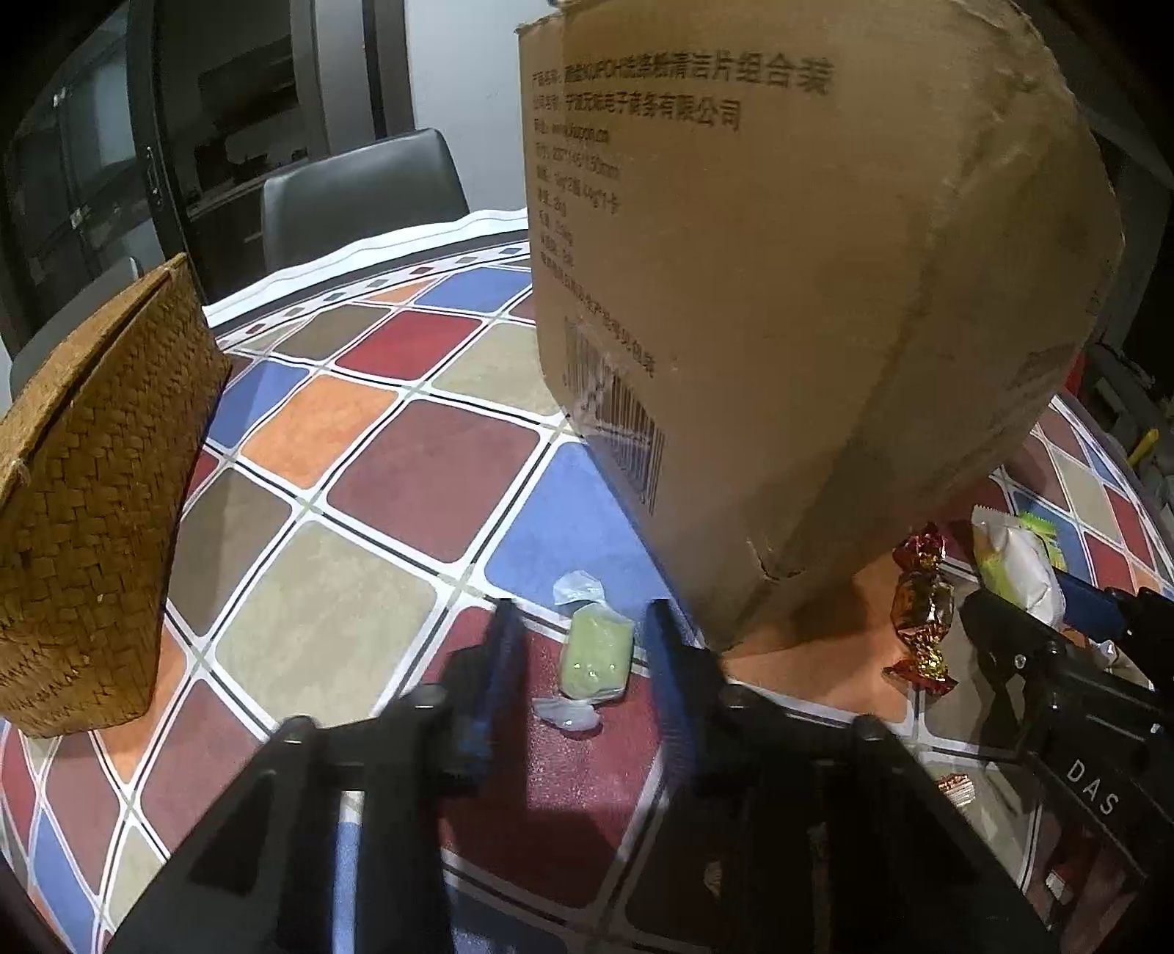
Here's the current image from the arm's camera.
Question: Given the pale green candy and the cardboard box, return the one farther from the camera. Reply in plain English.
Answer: I'd go with the pale green candy.

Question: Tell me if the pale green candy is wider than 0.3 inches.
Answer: yes

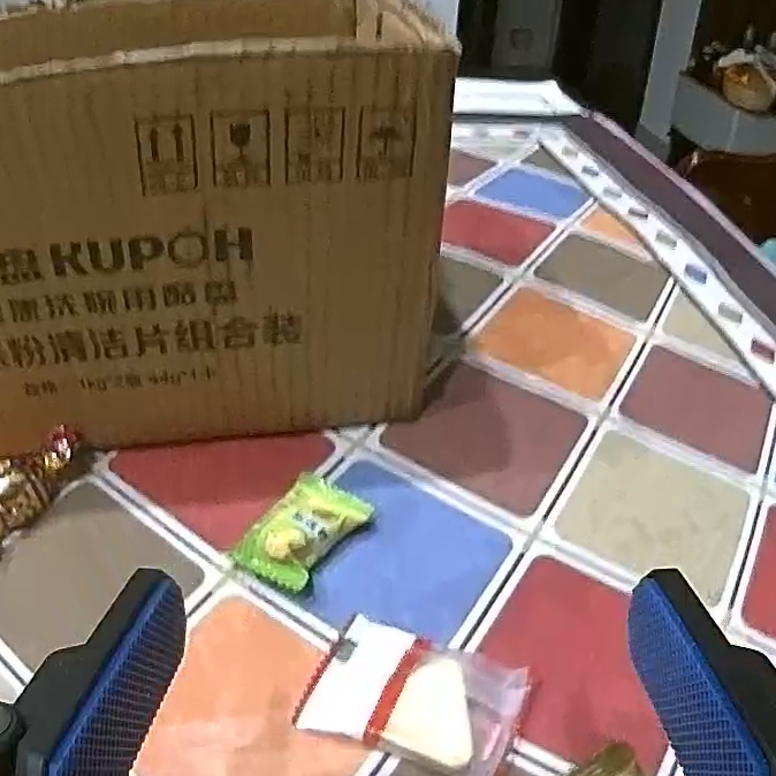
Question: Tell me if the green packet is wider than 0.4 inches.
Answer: yes

